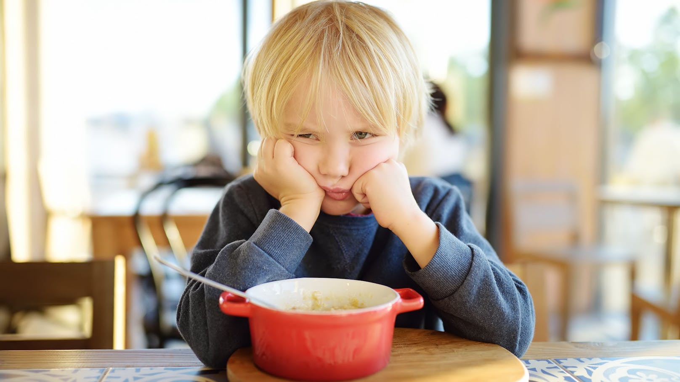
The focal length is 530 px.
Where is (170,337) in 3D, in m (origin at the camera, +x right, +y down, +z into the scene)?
(-0.54, 0.47, 1.67)

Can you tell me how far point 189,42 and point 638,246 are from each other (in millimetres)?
3499

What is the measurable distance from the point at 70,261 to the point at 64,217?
7.04 ft

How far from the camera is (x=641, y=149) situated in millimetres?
3615

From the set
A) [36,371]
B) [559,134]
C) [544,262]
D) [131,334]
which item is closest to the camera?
[36,371]

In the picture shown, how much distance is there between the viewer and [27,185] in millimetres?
3205

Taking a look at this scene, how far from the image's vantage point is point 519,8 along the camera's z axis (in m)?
3.41

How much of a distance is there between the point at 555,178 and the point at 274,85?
316cm

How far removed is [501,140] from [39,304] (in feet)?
10.2

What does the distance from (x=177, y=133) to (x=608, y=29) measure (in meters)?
3.18

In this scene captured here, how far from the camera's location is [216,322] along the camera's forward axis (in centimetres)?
62

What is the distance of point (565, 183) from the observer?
3.21 meters

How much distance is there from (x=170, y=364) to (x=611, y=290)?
12.1 feet

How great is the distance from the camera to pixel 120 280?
0.91 metres

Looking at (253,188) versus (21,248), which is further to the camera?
(21,248)

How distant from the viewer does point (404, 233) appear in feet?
2.24

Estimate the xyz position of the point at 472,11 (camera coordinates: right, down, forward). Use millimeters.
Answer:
(905, -1225, 3588)

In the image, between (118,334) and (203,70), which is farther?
(203,70)

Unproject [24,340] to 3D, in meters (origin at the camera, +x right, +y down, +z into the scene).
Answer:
(-0.52, 0.25, 0.87)

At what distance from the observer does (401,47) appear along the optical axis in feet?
2.59

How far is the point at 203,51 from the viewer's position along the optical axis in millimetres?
3955

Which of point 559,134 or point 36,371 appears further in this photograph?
point 559,134

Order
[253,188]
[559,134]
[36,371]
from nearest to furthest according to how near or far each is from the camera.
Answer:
[36,371] < [253,188] < [559,134]
